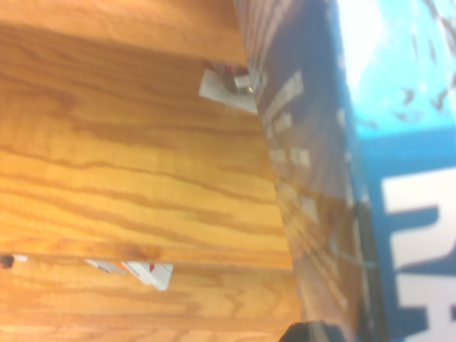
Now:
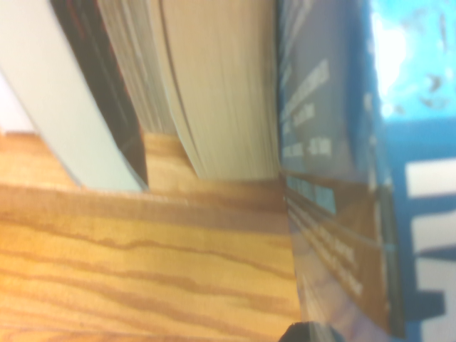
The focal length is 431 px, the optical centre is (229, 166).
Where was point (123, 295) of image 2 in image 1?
[78, 207]
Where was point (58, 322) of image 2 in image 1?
[15, 228]
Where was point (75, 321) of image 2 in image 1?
[32, 228]
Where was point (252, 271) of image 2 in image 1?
[201, 190]
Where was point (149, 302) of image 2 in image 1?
[103, 214]
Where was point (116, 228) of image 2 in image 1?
[72, 150]
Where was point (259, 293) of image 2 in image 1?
[207, 209]
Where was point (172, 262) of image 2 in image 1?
[125, 181]
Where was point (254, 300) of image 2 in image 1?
[201, 214]
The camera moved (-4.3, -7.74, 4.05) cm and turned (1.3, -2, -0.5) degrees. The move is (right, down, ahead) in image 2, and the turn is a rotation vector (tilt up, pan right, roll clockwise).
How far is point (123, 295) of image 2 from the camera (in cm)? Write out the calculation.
Match in image 1: (78, 207)
Lens distortion: small
Corrected for the turn = (78, 207) rotated by (-1.3, 2, 0.5) degrees = (94, 215)
Shift in y = 215 - 295 = -80 px
Pixels from centre = 215 - 166 = 49 px
Depth = (focal length · move down - pixels from centre · move ahead) / shift = (431 · (-7.74) - 49 · 4.05) / (-80) = (-3335.94 - 198.45) / (-80) = -3534.39 / (-80) = 44.2 cm
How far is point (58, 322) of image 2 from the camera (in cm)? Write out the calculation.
Match in image 1: (15, 228)
Lens distortion: small
Corrected for the turn = (15, 228) rotated by (-1.3, 2, 0.5) degrees = (32, 235)
Shift in y = 235 - 322 = -87 px
Pixels from centre = 235 - 166 = 69 px
Depth = (focal length · move down - pixels from centre · move ahead) / shift = (431 · (-7.74) - 69 · 4.05) / (-87) = (-3335.94 - 279.45) / (-87) = -3615.39 / (-87) = 41.6 cm
